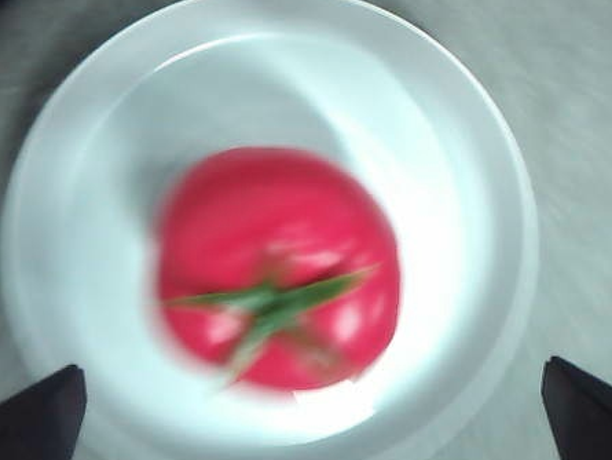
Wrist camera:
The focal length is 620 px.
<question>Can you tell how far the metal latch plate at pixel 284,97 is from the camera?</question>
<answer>The camera can't see the metal latch plate from here.</answer>
<question>Point to a plate.</question>
<answer>472,145</answer>
<question>I need to know: is the spot at pixel 494,80 over 50cm from the camera?</question>
<answer>Nope.</answer>
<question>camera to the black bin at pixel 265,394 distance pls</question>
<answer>I can't find the black bin in this picture.</answer>
<question>how far away is the spot at pixel 241,277 from the spot at pixel 14,86</question>
<answer>~11.8cm</answer>
